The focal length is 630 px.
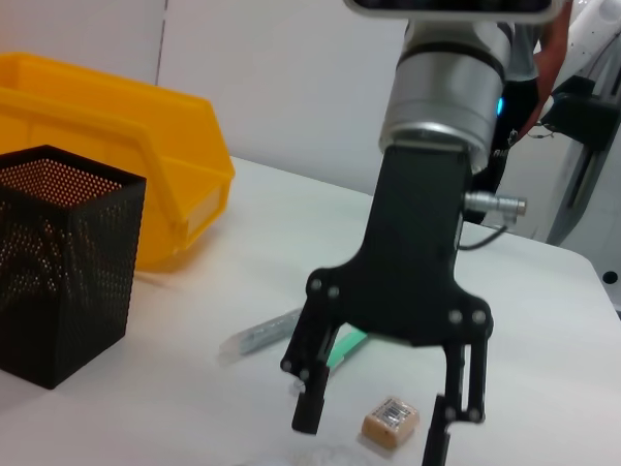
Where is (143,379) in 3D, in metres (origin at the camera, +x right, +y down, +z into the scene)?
(-0.099, 0.087, 0.374)

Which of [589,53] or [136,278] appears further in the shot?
[589,53]

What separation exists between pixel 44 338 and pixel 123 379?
0.179 ft

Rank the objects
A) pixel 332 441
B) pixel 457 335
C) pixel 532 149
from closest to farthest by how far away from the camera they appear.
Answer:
pixel 457 335, pixel 332 441, pixel 532 149

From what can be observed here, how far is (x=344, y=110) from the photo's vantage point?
83.6 cm

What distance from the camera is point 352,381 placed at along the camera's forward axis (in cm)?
41.8

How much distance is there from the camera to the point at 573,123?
1.845m

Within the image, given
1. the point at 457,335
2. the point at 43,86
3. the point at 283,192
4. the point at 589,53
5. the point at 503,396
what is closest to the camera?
the point at 457,335

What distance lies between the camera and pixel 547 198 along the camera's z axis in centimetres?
220.2

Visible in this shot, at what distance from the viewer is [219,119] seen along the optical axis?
0.864 m

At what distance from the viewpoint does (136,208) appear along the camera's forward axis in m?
0.367

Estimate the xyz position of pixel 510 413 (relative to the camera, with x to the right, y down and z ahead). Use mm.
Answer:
(134, 121, 424)

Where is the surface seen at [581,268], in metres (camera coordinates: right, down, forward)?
(0.314, 0.041, 0.735)

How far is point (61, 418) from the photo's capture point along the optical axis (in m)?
0.330

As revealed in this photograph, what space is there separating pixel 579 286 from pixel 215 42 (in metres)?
0.534

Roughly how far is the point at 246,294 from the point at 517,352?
0.728 feet

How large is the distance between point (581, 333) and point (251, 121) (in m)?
0.496

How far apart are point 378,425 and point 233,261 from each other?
232mm

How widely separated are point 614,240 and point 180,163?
175.7 cm

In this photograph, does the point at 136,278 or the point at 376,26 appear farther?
the point at 376,26

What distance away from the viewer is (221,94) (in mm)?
851

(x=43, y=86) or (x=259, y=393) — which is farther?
(x=43, y=86)

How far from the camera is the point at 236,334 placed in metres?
0.443
